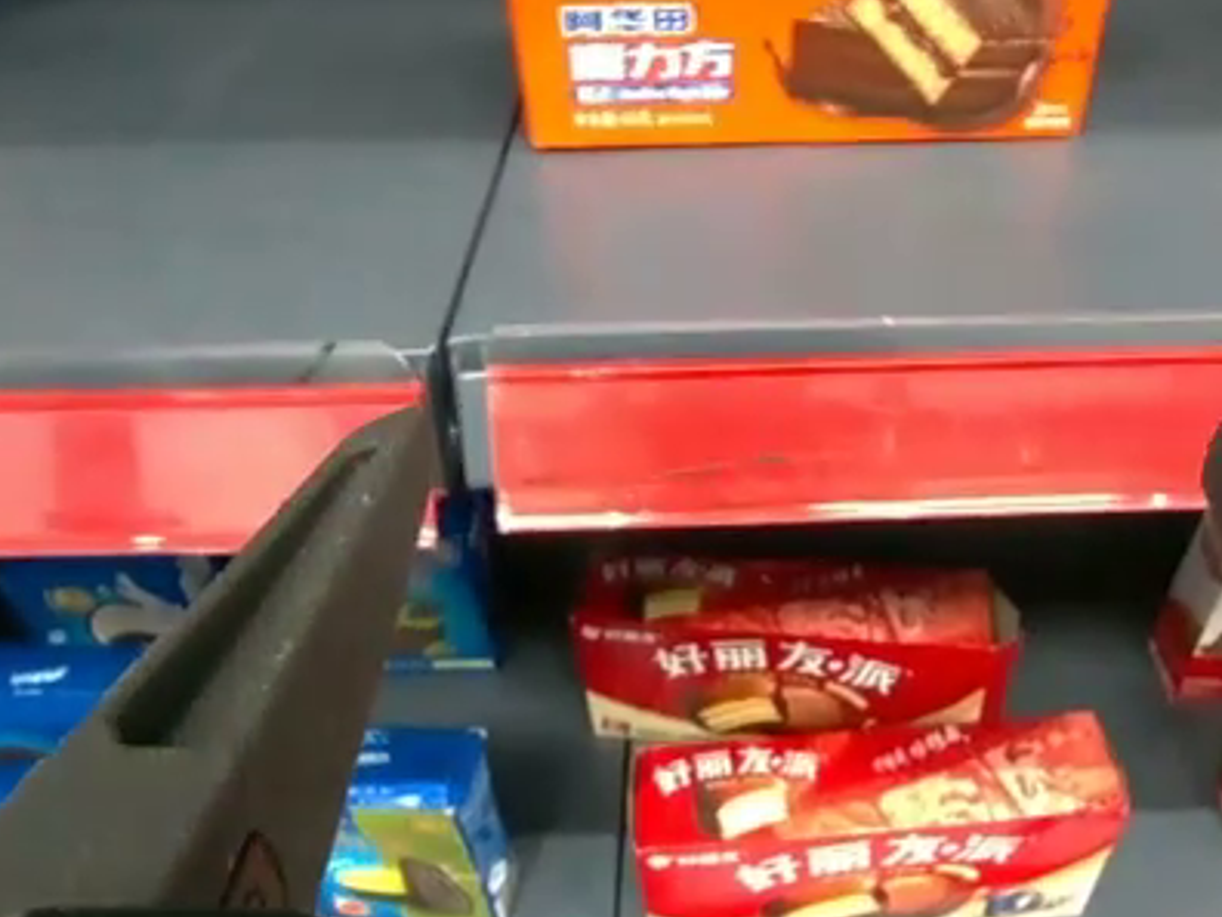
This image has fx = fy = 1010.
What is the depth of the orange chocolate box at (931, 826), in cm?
43.5
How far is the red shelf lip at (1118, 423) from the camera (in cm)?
22.4
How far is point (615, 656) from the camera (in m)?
0.524
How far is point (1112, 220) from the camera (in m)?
0.249
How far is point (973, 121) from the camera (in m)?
0.279
